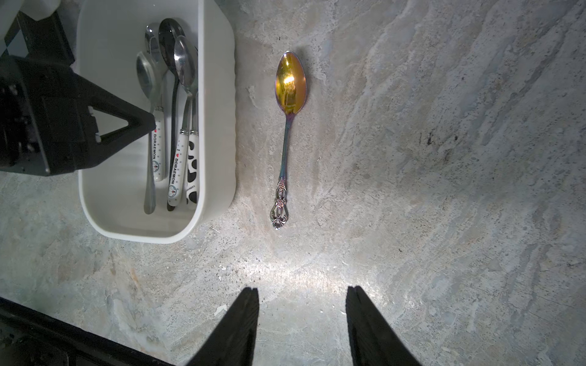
Question: Please estimate the fingertips' distance from the gold spoon. No need to be exact.
Answer: 17 cm.

